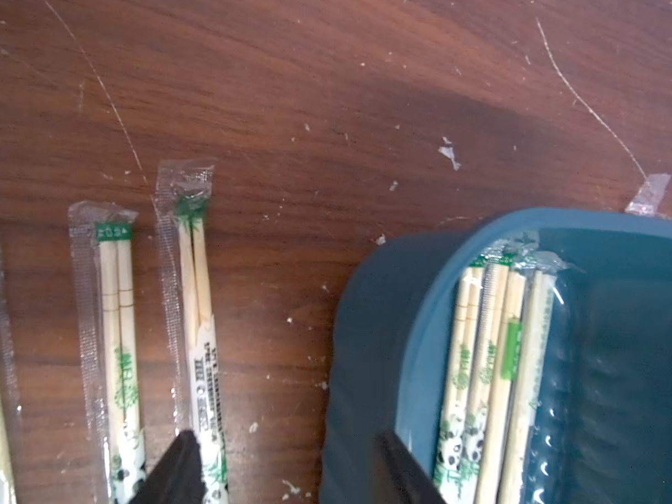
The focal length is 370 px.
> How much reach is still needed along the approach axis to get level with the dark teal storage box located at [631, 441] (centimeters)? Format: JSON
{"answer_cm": 5.1}
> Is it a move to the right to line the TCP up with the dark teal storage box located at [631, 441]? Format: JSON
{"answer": true}
